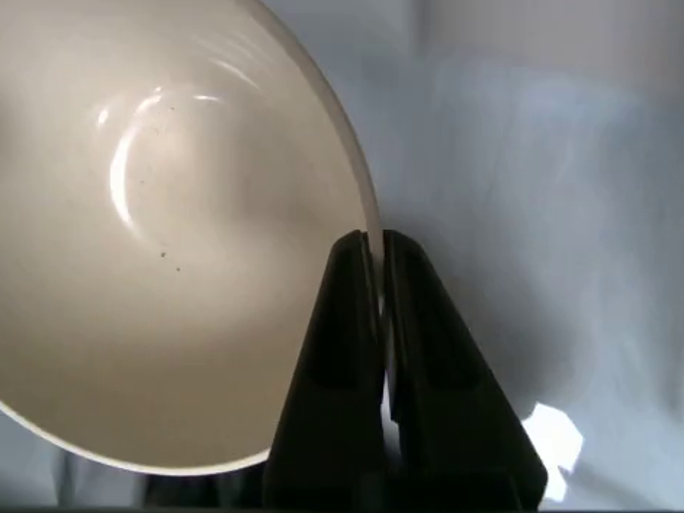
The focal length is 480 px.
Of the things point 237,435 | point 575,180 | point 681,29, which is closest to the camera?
point 237,435

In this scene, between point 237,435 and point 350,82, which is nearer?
point 237,435

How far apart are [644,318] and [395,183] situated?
1.202 feet

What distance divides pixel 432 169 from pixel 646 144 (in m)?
0.27

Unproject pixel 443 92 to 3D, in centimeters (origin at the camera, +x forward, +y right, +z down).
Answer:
(64.9, 13.8, -22.3)

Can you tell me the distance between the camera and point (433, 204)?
0.67m

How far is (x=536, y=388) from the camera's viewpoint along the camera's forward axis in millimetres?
650

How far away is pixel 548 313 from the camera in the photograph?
0.64 meters

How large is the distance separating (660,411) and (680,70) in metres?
0.42

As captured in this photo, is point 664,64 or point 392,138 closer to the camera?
point 664,64

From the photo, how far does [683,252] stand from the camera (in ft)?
1.95

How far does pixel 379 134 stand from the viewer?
2.216 feet

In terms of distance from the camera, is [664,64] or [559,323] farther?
[559,323]

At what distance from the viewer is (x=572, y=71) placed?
0.49 meters

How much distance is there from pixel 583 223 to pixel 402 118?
27.6 cm

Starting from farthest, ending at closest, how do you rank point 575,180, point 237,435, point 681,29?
point 575,180
point 681,29
point 237,435

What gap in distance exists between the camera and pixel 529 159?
0.63m

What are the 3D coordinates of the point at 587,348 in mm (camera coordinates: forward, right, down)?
(630, 324, 121)

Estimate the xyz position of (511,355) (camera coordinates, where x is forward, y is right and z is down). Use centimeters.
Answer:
(65.6, 23.3, 13.5)

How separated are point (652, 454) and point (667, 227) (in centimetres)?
29.3

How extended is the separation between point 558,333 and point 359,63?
1.512 feet

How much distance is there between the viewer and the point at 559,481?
651 millimetres

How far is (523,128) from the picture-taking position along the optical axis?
0.63m
